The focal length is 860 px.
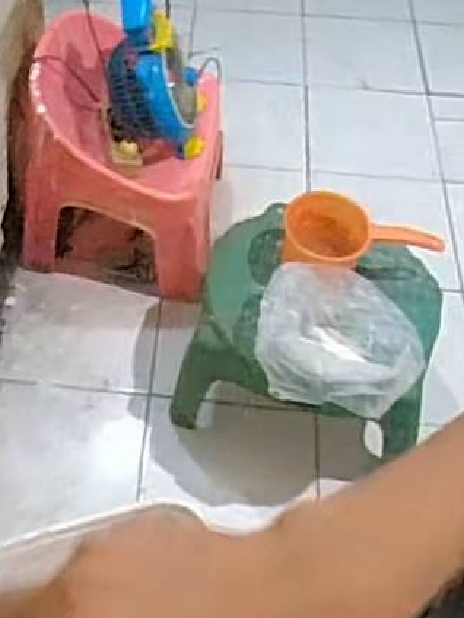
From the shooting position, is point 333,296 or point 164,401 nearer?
point 333,296

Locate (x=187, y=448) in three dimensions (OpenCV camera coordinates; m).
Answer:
(-0.078, 0.228, 1.503)

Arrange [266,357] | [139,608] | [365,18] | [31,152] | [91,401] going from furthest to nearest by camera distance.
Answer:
[365,18], [91,401], [31,152], [266,357], [139,608]

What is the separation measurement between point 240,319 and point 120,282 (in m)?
0.375

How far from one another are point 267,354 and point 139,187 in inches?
15.07

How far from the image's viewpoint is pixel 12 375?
4.966 ft

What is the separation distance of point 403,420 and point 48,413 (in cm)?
58.0

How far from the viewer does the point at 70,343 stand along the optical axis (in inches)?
61.30

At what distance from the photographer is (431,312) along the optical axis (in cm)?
139.5

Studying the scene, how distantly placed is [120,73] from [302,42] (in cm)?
78.3

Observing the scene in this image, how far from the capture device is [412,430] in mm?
1349

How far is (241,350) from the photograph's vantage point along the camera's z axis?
130.4 cm

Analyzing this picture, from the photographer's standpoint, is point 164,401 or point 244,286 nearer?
point 244,286

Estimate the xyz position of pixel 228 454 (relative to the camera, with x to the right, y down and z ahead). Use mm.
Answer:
(-10, 236, 1507)

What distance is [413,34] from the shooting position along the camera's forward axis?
6.757ft

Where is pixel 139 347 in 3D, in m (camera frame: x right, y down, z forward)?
(-0.167, 0.068, 1.565)

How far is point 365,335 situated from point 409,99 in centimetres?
84.8

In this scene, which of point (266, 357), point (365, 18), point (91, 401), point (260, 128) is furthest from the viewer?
point (365, 18)

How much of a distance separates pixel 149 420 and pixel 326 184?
0.641 meters

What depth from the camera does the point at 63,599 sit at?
0.302 m

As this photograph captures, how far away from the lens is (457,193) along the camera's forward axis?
6.132 feet

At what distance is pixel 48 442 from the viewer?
1.469 m

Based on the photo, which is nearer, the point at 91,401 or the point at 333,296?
the point at 333,296
